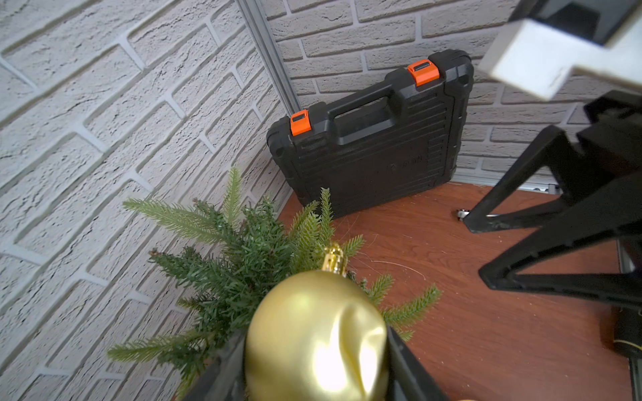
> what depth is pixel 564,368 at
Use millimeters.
344 mm or so.
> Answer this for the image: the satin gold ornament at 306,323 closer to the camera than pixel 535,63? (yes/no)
yes
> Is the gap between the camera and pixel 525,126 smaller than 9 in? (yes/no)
no
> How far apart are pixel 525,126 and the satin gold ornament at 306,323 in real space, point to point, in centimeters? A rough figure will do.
Approximately 66 cm.
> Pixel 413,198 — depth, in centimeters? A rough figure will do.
57 cm.
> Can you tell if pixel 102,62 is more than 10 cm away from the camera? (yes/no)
yes
